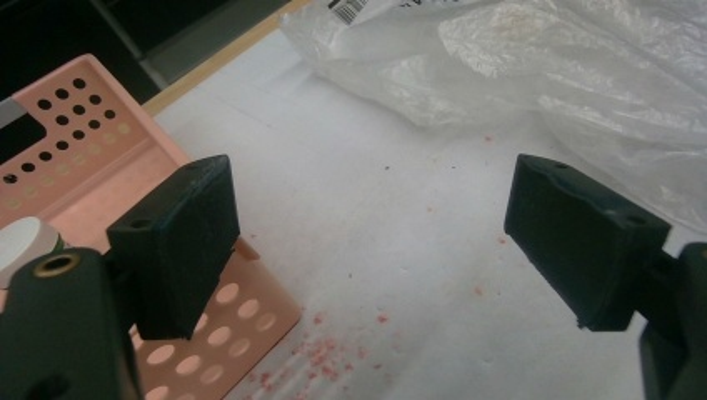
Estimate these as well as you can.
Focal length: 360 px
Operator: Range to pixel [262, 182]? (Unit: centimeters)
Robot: 25.7
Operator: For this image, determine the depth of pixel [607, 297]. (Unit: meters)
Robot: 0.072
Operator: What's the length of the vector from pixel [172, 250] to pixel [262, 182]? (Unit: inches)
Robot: 7.5
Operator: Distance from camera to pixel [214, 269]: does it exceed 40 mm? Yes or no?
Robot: yes
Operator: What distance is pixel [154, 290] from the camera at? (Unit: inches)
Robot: 2.7
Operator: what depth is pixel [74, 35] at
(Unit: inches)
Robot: 50.5
